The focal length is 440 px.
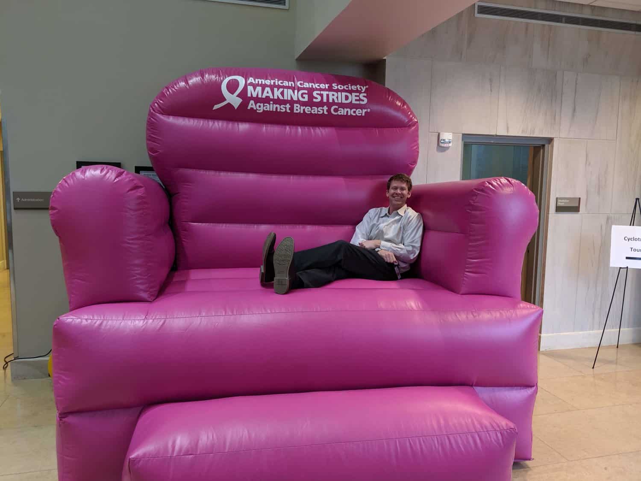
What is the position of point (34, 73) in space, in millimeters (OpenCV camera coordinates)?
(-1909, -1112, 2932)

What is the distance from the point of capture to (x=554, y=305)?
3.83 m

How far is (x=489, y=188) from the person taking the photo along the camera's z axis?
205 centimetres

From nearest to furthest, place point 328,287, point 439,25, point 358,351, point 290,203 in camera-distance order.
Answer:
point 358,351 → point 328,287 → point 290,203 → point 439,25

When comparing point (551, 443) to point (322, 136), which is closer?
point (551, 443)

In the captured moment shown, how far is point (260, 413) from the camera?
1564 millimetres

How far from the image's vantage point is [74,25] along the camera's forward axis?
295cm

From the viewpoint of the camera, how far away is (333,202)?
9.52ft

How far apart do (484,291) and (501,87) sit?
2.16 meters

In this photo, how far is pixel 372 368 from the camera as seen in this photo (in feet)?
6.07

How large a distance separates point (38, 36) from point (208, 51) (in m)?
1.09

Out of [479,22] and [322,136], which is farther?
[479,22]

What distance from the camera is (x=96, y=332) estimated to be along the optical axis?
1642mm

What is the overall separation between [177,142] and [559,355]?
345cm

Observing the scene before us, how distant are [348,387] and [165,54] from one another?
260cm

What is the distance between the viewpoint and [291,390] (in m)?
1.82

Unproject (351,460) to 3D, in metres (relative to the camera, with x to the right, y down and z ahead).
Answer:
(0.10, 0.74, 1.47)

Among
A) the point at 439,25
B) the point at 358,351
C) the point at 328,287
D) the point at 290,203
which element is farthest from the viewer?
the point at 439,25

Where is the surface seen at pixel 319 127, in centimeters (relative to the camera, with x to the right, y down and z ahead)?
(-1, -75, 293)

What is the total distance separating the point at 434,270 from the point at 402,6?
141cm

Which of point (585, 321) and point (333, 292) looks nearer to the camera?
point (333, 292)

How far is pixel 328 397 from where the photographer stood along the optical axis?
170 centimetres

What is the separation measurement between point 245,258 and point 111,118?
142cm
